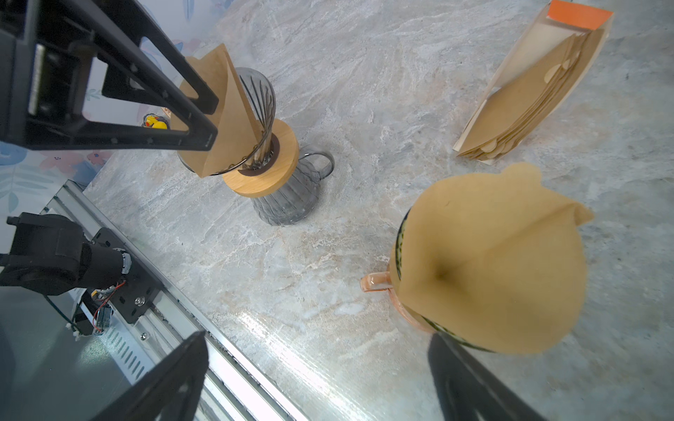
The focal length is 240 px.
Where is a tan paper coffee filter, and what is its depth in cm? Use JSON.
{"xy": [492, 271], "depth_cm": 16.1}
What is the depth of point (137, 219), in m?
0.451
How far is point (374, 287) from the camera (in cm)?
23.4
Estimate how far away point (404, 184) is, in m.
0.338
